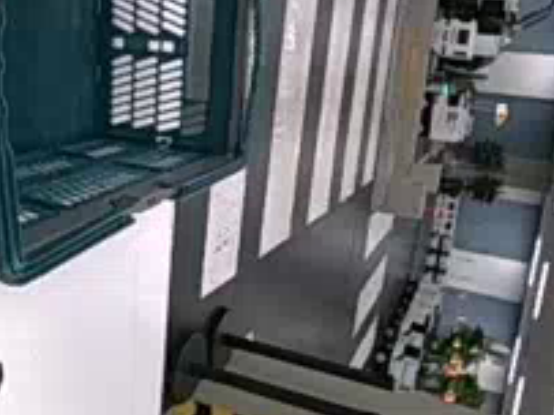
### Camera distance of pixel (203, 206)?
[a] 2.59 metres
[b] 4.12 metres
a

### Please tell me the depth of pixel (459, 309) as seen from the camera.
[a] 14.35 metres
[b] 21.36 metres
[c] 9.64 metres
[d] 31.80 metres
a

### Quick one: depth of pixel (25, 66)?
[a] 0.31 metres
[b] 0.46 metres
b

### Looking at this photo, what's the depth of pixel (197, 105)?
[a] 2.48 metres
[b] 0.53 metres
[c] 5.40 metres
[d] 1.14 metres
b

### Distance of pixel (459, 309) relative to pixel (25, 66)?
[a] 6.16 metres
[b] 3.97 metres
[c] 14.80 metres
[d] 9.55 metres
c

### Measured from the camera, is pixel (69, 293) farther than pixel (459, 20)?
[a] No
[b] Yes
a

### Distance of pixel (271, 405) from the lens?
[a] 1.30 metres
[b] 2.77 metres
b

